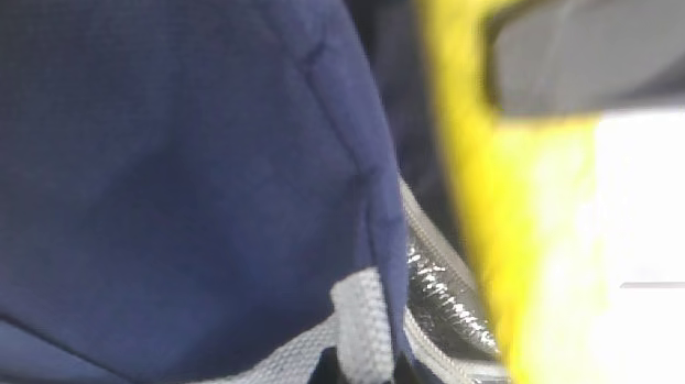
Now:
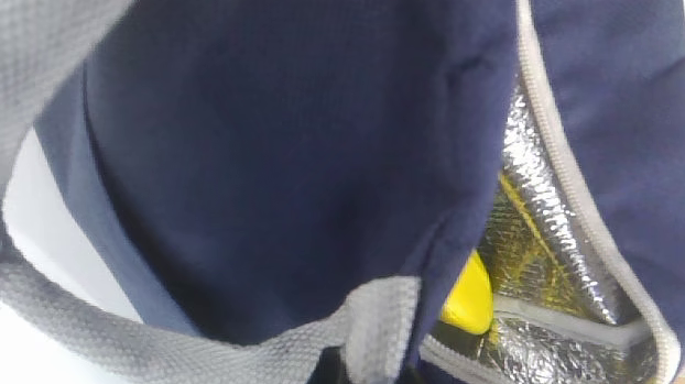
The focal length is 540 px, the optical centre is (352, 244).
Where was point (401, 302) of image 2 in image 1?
moved
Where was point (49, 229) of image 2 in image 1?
out of view
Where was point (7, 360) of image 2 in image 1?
out of view
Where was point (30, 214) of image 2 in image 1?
out of view
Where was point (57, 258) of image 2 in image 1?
out of view
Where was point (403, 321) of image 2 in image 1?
moved
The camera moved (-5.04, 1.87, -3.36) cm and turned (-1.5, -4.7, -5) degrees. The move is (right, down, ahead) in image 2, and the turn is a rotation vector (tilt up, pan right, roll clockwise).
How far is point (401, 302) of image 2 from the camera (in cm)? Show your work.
Match in image 1: it moved, so can't triangulate
Depth ≈ 10.2 cm
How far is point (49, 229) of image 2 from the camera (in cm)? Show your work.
Match in image 1: out of view, so can't triangulate
Depth ≈ 22.7 cm
